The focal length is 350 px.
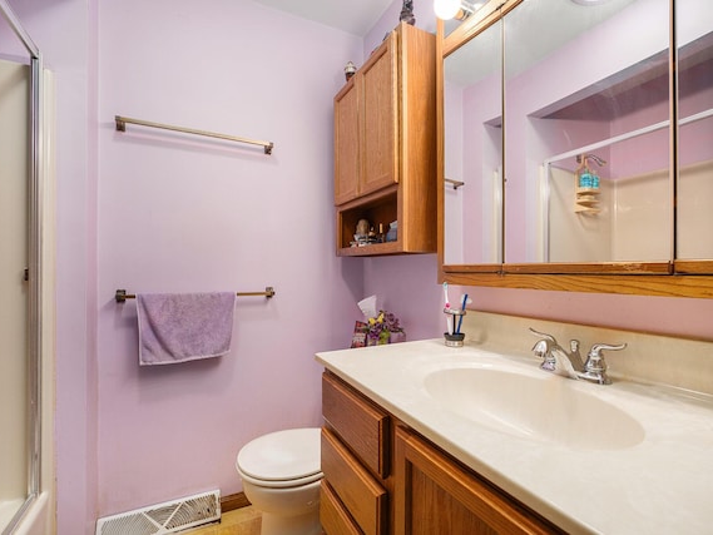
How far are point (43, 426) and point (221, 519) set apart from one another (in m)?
0.83

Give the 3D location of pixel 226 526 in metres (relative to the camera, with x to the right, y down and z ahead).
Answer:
(-0.57, 1.15, 1.55)

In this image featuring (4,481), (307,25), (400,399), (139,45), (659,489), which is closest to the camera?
(659,489)

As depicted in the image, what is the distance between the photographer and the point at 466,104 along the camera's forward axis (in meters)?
1.17

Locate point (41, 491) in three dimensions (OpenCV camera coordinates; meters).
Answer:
(-1.07, 0.77, 1.21)

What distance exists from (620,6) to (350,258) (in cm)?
147

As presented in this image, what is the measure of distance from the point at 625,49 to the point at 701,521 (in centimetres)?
89

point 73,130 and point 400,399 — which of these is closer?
point 400,399

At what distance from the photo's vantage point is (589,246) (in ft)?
2.68

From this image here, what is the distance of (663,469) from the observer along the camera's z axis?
18.1 inches

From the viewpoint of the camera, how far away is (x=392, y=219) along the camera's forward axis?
1672mm

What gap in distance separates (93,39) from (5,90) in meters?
0.40

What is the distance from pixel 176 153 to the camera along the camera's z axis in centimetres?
159

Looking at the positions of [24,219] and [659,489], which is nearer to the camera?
[659,489]

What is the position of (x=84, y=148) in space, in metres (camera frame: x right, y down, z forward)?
(-1.02, -0.45, 1.33)

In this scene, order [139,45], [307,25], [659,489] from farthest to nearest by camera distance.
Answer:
[307,25] → [139,45] → [659,489]

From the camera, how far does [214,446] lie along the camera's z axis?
1.65 m

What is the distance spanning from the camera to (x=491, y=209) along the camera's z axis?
1.10 metres

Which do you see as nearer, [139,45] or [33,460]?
[33,460]

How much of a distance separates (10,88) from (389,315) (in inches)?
65.7

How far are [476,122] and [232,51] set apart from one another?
1286 millimetres

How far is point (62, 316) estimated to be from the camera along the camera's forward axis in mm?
1288

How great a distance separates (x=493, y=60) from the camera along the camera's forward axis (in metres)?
1.08
